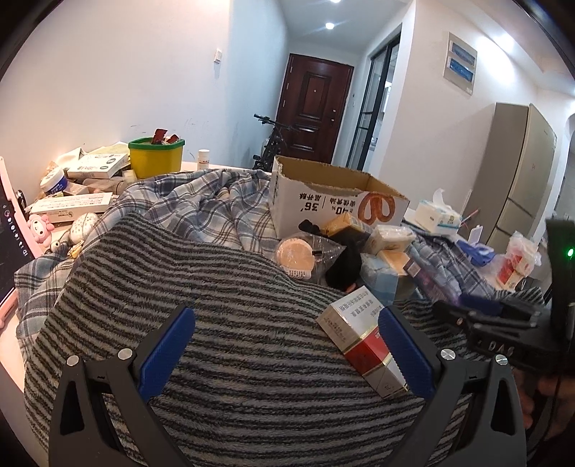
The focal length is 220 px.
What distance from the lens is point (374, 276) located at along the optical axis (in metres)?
0.212

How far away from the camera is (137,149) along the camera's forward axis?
0.393m

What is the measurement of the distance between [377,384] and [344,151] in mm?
3677

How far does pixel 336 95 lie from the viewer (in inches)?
132.22

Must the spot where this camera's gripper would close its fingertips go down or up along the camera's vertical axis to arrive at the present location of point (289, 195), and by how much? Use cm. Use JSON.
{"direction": "up", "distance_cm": 9.7}

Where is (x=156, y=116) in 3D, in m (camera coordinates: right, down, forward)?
(-0.578, -0.558, 0.736)

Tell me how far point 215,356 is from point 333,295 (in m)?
0.131

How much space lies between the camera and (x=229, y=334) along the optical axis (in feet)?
0.445

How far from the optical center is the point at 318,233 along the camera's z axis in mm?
271

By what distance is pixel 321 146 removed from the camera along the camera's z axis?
3911 millimetres

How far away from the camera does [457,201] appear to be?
1.516 m

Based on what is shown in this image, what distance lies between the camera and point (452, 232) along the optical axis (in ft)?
1.705

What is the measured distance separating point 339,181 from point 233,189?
0.204 metres

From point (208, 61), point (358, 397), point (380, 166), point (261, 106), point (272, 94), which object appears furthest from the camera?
point (272, 94)

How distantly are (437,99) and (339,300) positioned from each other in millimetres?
1854

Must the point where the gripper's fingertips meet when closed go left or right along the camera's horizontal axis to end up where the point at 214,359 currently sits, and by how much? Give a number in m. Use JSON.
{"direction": "left", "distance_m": 0.045}

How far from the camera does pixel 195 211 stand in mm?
302

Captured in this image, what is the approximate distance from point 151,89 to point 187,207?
0.778 m

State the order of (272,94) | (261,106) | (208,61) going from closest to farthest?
(208,61) → (261,106) → (272,94)

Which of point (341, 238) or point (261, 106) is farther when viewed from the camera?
point (261, 106)

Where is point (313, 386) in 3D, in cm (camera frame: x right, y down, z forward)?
(1.7, 9.0, 11.7)

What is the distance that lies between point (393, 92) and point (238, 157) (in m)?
1.623

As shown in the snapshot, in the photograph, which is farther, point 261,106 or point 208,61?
point 261,106

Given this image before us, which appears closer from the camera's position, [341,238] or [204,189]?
[341,238]

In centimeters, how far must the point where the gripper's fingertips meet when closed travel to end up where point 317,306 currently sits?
6.0

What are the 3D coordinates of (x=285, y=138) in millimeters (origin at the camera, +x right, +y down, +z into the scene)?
(-28, -1985, 3901)

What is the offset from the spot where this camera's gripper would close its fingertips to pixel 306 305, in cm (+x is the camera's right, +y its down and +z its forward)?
(1.5, 1.6, 4.3)
